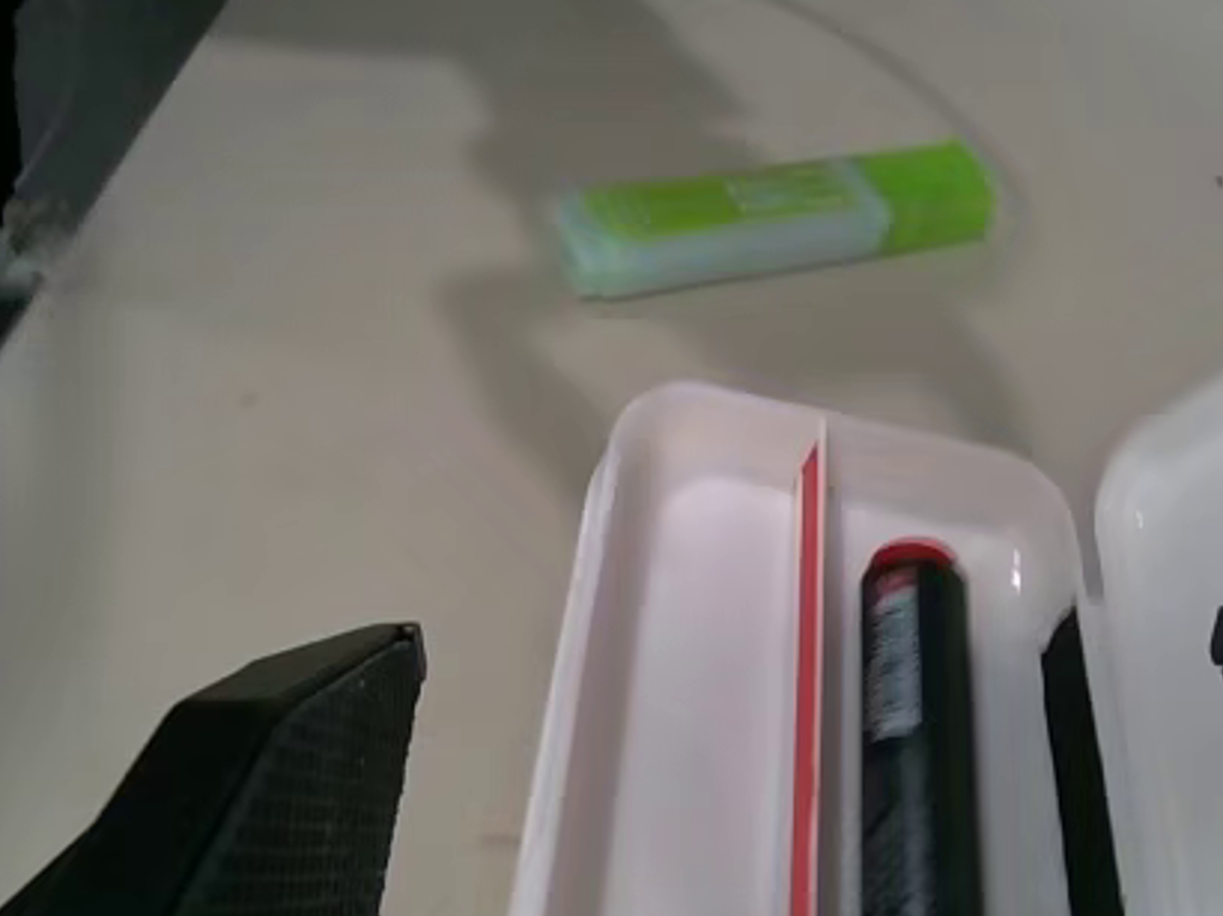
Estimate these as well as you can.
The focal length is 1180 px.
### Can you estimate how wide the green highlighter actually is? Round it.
1 inch.

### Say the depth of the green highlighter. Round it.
10 inches.

